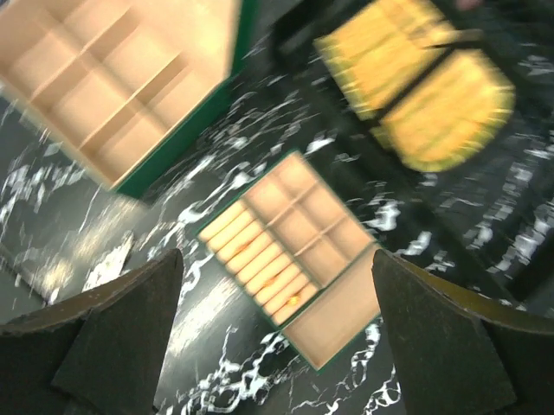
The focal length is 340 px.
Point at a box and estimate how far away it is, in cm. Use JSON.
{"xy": [125, 78], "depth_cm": 41.9}
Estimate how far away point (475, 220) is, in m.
0.43
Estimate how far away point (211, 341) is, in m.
0.40
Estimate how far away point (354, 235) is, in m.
0.41
